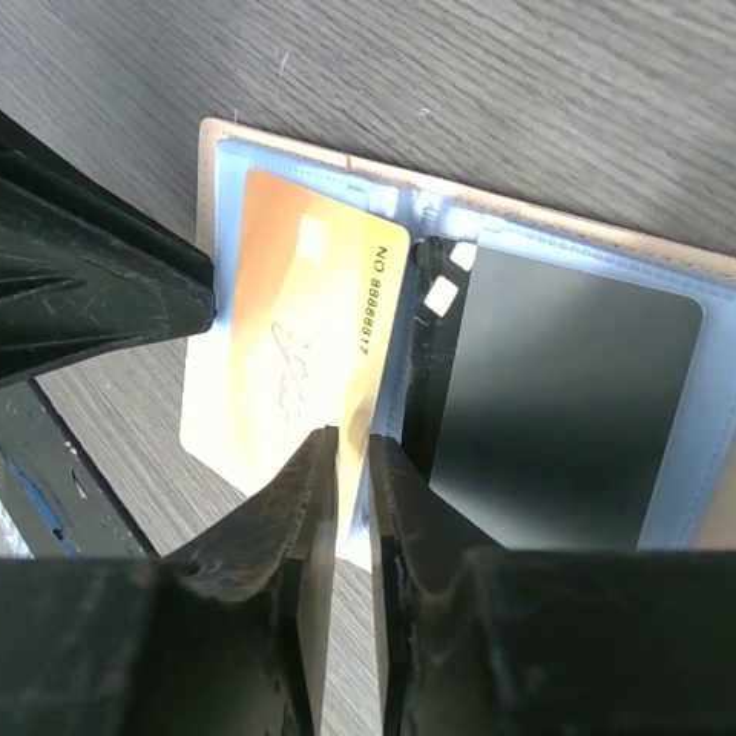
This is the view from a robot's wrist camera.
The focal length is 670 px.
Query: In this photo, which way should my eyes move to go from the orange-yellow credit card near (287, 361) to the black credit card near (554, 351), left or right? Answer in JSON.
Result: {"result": "right"}
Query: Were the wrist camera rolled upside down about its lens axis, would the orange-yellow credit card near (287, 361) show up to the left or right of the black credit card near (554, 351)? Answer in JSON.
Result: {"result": "right"}
